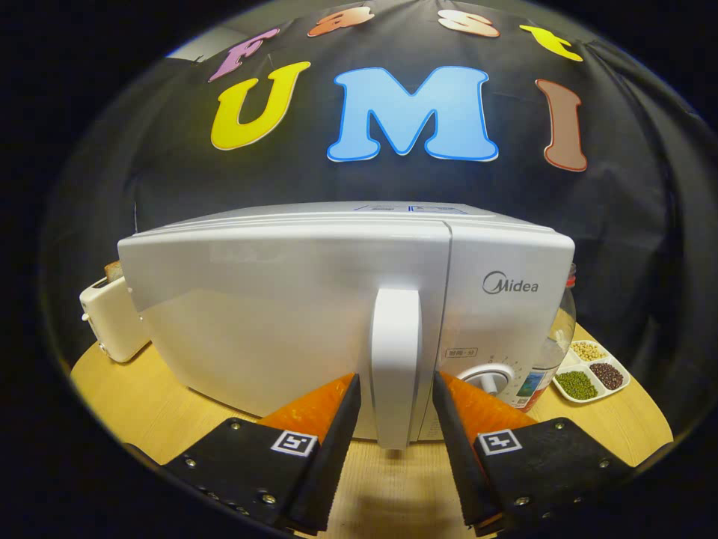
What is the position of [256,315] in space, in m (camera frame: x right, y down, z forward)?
(-0.060, 0.029, 0.132)

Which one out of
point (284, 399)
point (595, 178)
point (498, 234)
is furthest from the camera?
point (595, 178)

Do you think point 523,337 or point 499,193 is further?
point 499,193

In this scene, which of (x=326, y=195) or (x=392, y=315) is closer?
(x=392, y=315)

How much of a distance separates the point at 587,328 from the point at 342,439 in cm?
64.6

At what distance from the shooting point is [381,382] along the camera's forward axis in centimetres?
10.1

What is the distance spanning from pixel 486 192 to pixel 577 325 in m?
0.362

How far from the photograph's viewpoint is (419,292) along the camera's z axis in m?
0.107

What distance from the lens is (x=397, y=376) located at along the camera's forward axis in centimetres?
9.7

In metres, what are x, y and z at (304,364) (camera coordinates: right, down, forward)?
(-0.036, 0.067, 0.140)

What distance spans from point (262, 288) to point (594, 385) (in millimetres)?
406

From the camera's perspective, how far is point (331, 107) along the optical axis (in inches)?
16.79

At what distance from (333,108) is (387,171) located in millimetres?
220

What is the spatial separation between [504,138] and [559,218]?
226mm

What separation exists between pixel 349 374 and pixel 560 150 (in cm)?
58.9

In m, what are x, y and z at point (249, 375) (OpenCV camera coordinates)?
(-0.090, 0.092, 0.162)

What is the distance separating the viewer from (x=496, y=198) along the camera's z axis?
16.00 inches

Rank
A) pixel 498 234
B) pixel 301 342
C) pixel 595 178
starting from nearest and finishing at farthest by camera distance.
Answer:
1. pixel 498 234
2. pixel 301 342
3. pixel 595 178

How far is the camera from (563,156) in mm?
326

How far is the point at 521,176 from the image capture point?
14.77 inches

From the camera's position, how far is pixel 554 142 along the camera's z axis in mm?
322

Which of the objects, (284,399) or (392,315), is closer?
(392,315)

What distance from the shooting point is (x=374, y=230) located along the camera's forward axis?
0.336 ft
